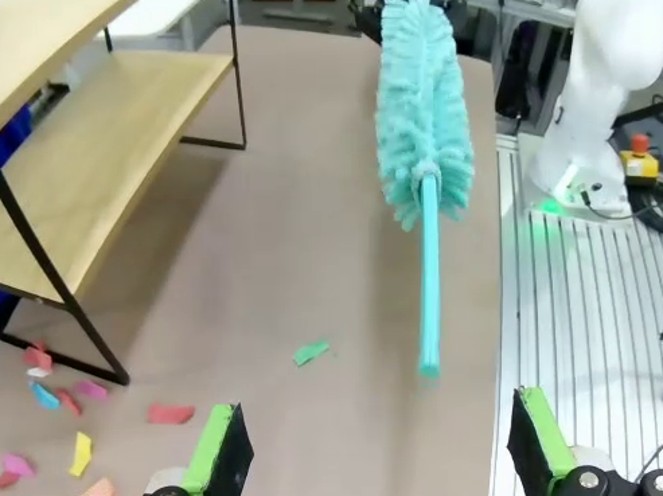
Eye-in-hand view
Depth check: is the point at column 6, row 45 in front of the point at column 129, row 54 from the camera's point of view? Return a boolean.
True
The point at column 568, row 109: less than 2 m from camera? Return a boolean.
True
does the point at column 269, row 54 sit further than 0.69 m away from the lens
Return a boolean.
True
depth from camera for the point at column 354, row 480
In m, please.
0.440
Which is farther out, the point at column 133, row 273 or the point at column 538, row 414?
point at column 133, row 273
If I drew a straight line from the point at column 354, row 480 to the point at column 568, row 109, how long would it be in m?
0.714
